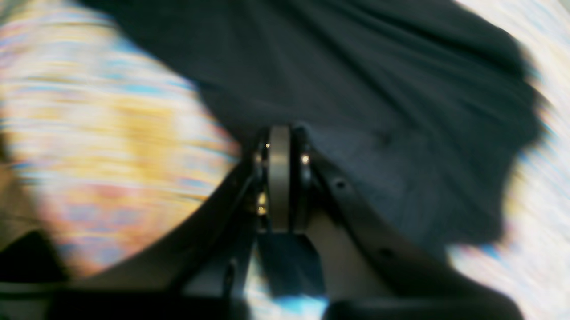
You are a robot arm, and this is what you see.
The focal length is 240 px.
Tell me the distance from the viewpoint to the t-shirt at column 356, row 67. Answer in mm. roughly 277 millimeters
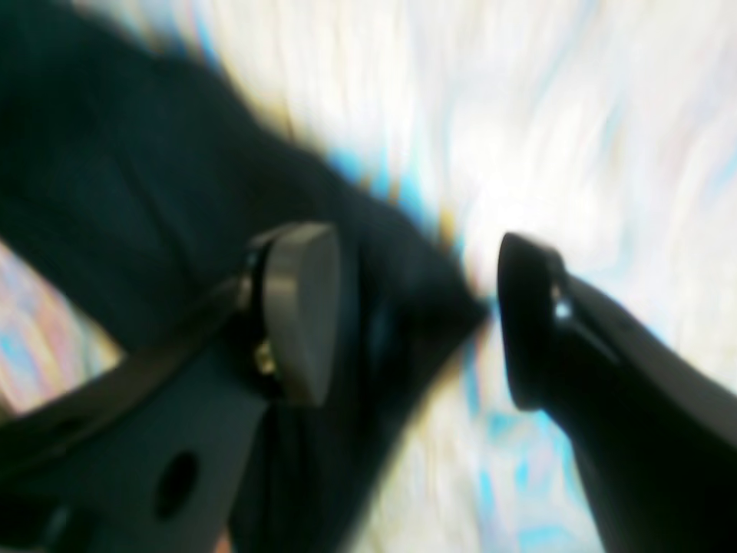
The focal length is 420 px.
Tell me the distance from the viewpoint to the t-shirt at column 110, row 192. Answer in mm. roughly 211 millimeters
